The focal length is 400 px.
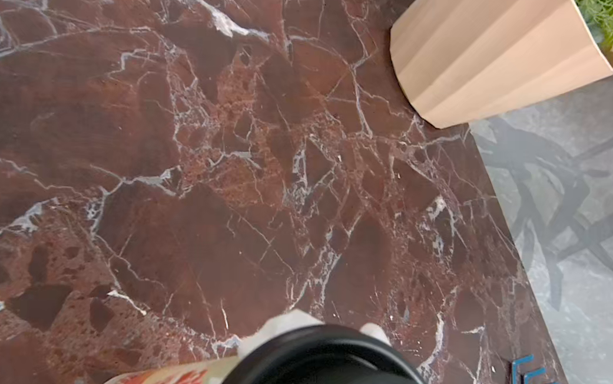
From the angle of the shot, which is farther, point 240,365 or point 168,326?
point 168,326

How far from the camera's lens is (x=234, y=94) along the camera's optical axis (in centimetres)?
34.6

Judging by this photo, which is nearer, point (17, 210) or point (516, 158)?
point (17, 210)

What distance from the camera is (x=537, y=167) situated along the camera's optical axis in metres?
0.712

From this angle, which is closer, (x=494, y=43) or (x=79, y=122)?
(x=79, y=122)

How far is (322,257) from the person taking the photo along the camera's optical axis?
14.41 inches

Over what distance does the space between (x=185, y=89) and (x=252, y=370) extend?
0.855 feet

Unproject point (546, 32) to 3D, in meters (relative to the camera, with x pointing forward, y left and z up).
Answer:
(0.441, -0.224, 0.142)

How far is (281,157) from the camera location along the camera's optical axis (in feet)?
1.198

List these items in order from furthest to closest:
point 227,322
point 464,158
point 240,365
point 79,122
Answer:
point 464,158 > point 227,322 > point 79,122 > point 240,365

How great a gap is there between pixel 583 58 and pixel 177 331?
0.455 m

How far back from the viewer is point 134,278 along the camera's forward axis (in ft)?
0.775

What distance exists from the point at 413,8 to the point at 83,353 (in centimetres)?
52.2

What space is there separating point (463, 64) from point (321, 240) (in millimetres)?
268

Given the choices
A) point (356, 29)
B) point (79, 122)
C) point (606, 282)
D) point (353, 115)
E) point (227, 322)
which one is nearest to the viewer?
point (79, 122)

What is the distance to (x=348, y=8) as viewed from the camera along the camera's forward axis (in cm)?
52.5

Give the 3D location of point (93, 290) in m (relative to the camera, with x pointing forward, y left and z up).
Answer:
(0.216, 0.128, -0.055)

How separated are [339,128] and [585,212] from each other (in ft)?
1.522

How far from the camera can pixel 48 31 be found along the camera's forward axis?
241mm

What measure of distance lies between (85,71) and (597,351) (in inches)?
32.43

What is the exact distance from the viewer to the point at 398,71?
1.813ft

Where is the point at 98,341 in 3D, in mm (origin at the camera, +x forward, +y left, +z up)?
(210, 122, -82)

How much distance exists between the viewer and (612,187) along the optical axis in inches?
26.11
